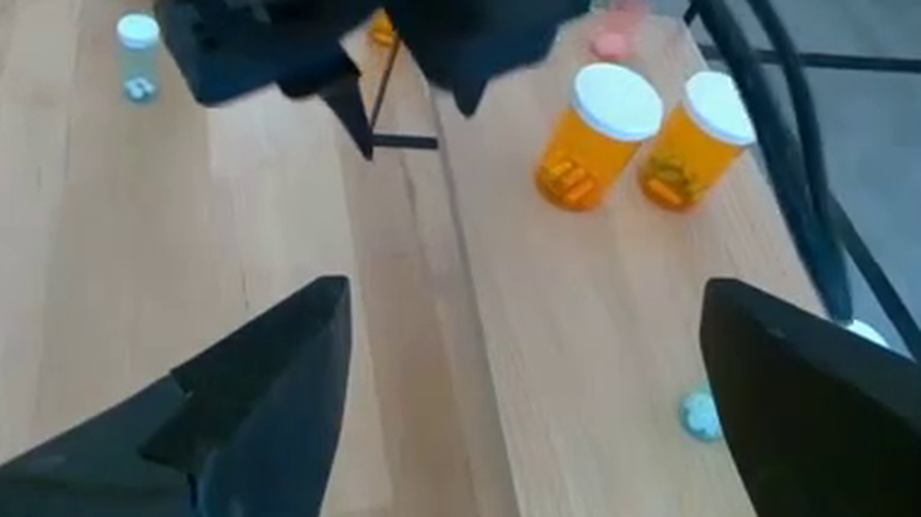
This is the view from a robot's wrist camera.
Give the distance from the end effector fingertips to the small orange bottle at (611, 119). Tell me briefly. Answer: 11 inches away.
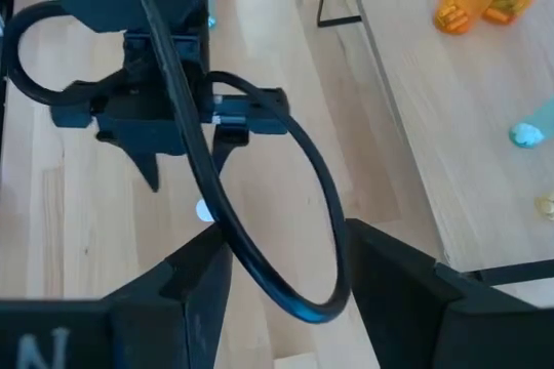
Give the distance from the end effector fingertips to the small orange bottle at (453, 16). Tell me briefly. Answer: 13 inches away.
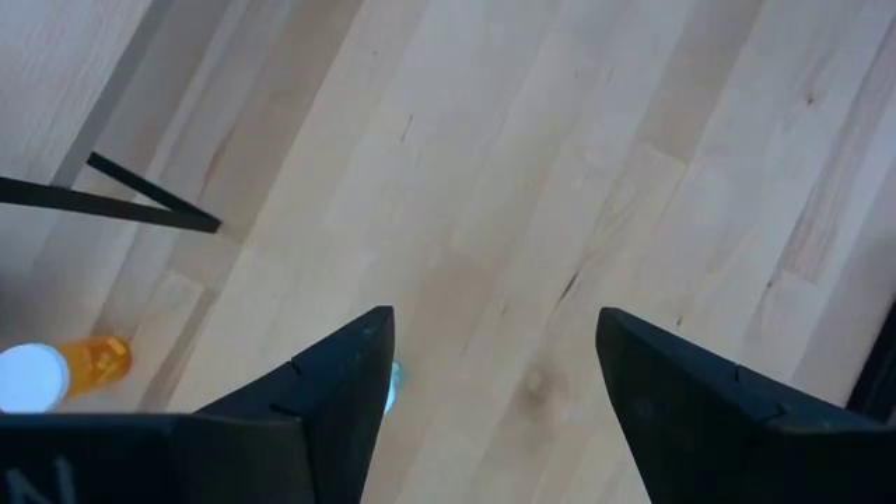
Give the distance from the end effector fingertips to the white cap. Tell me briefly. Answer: 13 inches away.
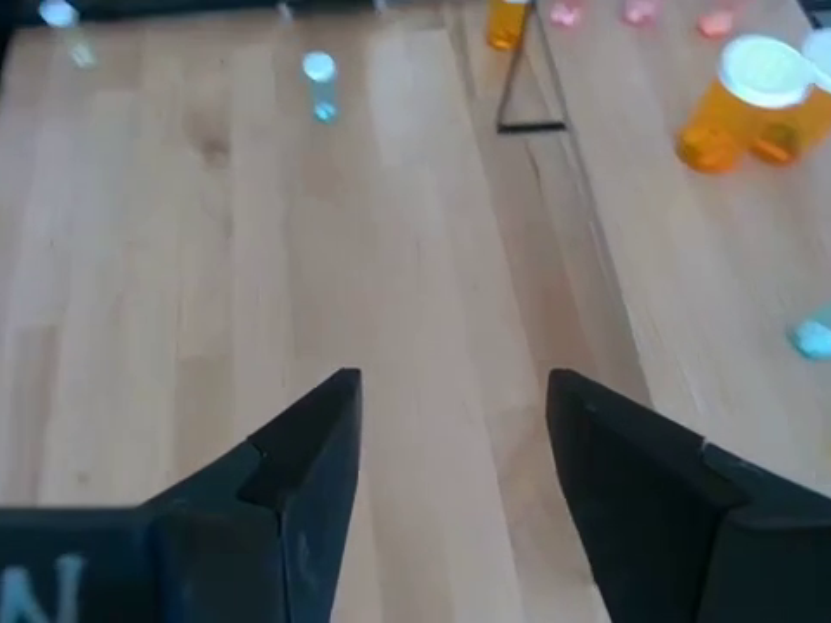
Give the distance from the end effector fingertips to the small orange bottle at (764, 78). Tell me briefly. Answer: 12 inches away.
